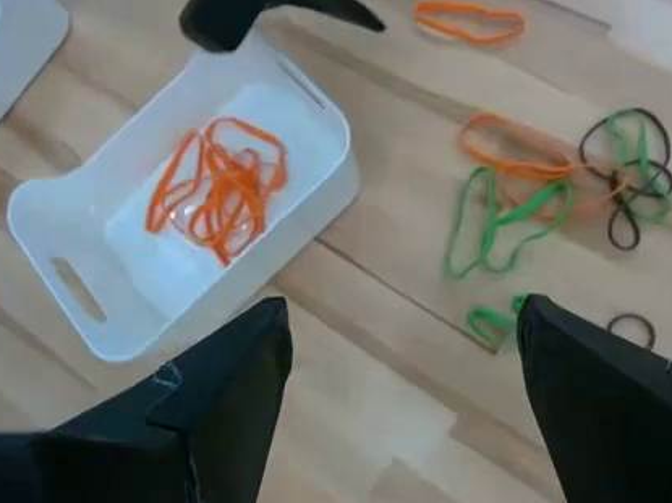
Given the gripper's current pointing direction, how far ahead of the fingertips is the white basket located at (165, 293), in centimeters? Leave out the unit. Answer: 24.4
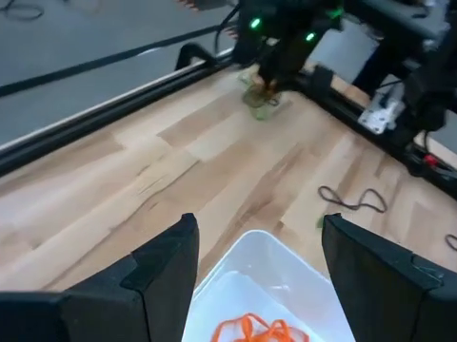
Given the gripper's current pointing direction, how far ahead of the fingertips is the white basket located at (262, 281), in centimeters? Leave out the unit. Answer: 18.9
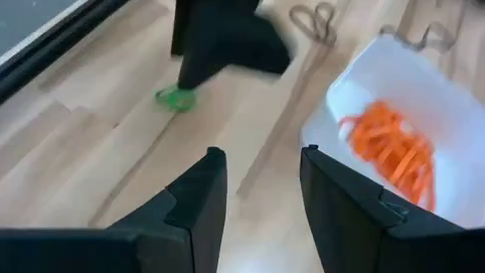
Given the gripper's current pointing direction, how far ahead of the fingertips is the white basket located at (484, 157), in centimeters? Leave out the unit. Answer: 21.4
